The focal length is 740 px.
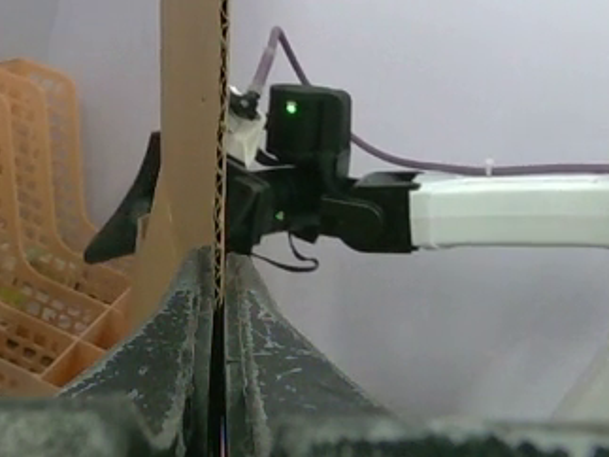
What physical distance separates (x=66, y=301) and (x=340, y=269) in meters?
0.346

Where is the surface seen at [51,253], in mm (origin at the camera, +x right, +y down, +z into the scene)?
(-312, 32, 891)

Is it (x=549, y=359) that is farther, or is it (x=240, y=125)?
(x=549, y=359)

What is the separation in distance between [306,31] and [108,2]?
0.916 feet

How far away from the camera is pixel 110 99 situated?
0.998m

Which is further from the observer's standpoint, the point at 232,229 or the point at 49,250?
the point at 49,250

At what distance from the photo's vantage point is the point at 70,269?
89.6cm

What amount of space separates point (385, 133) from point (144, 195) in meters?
0.407

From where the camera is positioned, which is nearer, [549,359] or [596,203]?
[596,203]

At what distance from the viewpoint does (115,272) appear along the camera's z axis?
2.931 feet

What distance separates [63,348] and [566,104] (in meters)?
0.617

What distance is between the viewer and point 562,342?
0.928 metres

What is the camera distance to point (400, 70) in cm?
89.3

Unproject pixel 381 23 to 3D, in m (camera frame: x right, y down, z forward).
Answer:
(0.092, -0.246, 0.884)

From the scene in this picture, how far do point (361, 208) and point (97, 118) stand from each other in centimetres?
54.9

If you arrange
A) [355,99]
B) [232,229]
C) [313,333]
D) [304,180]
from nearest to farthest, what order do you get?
[232,229], [304,180], [355,99], [313,333]

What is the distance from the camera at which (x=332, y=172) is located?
624 millimetres

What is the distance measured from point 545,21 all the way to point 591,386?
43.5cm

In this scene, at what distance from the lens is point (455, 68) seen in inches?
34.62

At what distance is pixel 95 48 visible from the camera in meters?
0.983

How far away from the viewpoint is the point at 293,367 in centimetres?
8.9

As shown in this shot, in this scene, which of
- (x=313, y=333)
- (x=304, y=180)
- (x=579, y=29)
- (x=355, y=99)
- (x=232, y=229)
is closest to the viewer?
(x=232, y=229)

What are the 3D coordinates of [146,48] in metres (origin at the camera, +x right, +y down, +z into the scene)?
(-0.213, -0.243, 0.967)
